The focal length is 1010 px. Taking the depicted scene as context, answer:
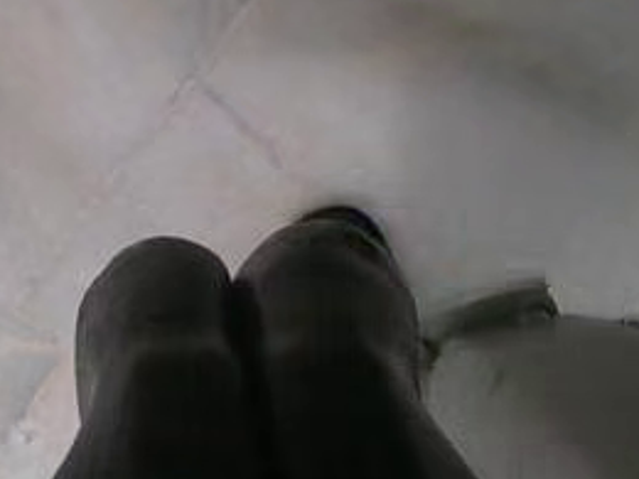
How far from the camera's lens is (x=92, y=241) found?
2.027ft

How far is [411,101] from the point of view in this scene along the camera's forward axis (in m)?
0.621

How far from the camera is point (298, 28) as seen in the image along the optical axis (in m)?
0.614

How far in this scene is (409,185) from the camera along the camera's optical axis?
2.051 feet

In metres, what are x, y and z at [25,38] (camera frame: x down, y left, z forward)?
(-0.124, 0.180, 0.603)

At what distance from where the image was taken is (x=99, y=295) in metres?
0.097

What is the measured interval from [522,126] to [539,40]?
0.051 m

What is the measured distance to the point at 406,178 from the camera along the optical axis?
625 millimetres

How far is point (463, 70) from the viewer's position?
0.622 metres

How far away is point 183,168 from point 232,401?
553 millimetres

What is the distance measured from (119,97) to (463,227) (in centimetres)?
22.3

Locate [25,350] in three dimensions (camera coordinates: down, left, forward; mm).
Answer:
(71, 187, 625)

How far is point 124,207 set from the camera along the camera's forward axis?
616 mm

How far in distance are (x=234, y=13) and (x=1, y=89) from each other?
0.495 ft

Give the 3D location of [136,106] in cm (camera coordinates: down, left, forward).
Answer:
(-8.1, 11.2, 61.0)

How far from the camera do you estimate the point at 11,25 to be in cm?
60.2
